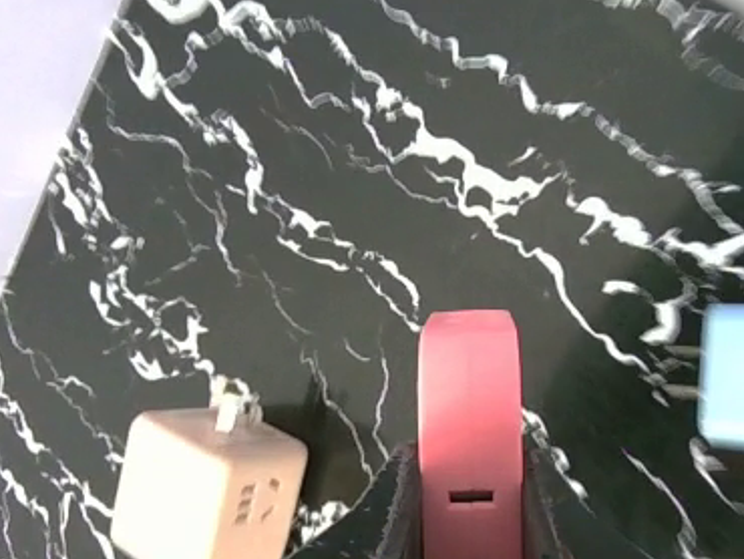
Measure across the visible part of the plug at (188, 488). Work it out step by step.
Actual size ~ 7.1 cm
Edge pixels: (121, 473), (294, 513)
Size in pixels = sqrt((294 - 121)**2 + (513 - 473)**2) = 178 px
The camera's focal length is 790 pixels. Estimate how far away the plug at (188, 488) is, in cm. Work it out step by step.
Distance = focal length * actual size / size in pixels = 790 * 7.1 / 178 = 31.5 cm
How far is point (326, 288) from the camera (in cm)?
34.2
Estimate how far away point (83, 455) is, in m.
0.429
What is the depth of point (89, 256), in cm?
42.7
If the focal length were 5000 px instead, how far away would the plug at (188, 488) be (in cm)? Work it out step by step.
Distance = focal length * actual size / size in pixels = 5000 * 7.1 / 178 = 199.4 cm
